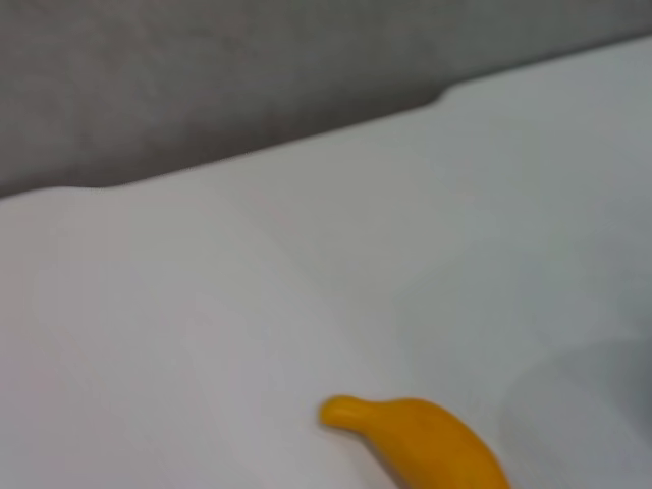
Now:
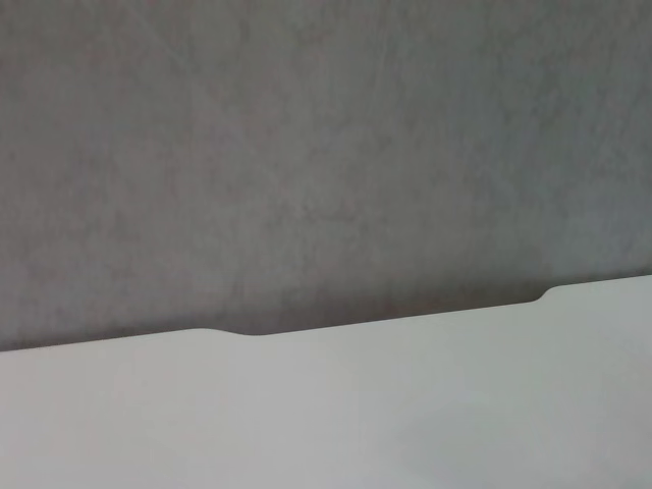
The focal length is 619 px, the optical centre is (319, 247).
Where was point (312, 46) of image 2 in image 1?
out of view
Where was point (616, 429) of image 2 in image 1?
[519, 226]
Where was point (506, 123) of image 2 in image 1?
out of view
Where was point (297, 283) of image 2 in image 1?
[158, 121]
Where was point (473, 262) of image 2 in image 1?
[361, 68]
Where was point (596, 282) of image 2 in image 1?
[501, 73]
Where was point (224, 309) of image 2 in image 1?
[75, 162]
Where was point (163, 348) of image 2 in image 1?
[7, 218]
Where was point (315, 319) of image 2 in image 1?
[191, 160]
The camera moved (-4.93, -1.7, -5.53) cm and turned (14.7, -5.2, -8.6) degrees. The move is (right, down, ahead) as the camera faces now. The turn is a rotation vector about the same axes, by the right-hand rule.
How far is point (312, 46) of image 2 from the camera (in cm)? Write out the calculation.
Same point in image 1: out of view, so can't triangulate
Depth ≈ 41.9 cm
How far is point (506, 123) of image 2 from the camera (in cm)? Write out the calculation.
Same point in image 1: out of view, so can't triangulate
Depth ≈ 50.7 cm
